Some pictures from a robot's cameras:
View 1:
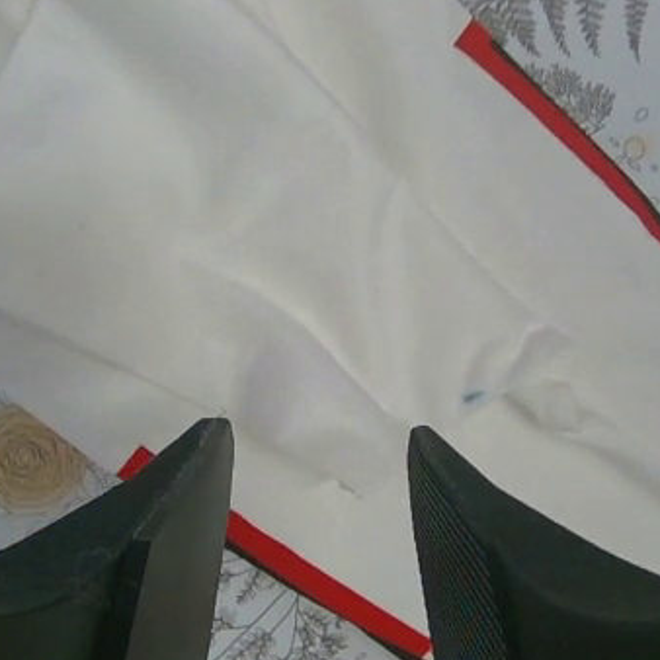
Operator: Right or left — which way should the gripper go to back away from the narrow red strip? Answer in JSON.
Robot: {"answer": "left"}
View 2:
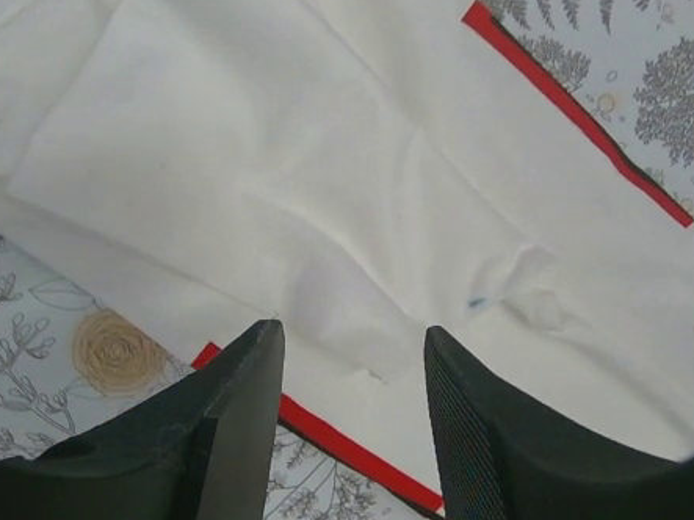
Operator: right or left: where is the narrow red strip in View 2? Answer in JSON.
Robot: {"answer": "right"}
